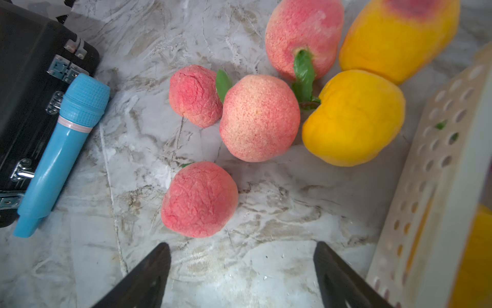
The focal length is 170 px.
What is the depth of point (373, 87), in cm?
11.9
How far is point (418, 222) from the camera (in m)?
0.11
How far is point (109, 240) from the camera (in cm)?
22.9
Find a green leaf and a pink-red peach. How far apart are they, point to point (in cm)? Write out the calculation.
Green leaf: at (303, 63), depth ~ 15.1 cm
Pink-red peach: at (305, 25), depth ~ 13.5 cm
Offset across the image ~ 2.0 cm
Depth offset = 15.1 - 13.5 = 1.6 cm
Total distance = sqrt(offset across the image**2 + depth offset**2) = sqrt(2.0**2 + 1.6**2) = 2.6 cm
